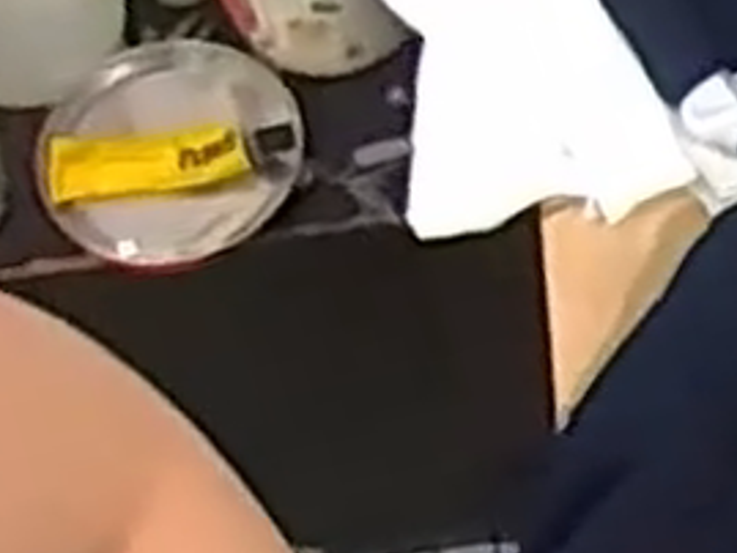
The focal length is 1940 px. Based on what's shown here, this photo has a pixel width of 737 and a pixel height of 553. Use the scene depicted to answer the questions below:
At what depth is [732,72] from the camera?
1.952 feet

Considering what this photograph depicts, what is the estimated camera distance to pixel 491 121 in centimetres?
65.1

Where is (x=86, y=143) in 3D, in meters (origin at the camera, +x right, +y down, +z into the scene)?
(-0.154, -0.073, 1.099)

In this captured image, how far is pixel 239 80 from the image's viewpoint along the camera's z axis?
1134mm

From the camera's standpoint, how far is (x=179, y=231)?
1081mm

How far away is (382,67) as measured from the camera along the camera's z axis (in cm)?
110.6

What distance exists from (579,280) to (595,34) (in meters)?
0.08

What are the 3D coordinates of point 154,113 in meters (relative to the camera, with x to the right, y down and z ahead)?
(-0.122, -0.094, 1.145)

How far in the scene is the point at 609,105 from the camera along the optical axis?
632mm

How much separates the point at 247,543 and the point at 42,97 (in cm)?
71.1

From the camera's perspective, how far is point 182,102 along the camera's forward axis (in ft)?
3.75

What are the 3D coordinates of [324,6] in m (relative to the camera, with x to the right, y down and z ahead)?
(-0.023, -0.146, 1.066)

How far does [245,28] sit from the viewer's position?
1096 millimetres

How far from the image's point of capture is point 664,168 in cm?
62.2
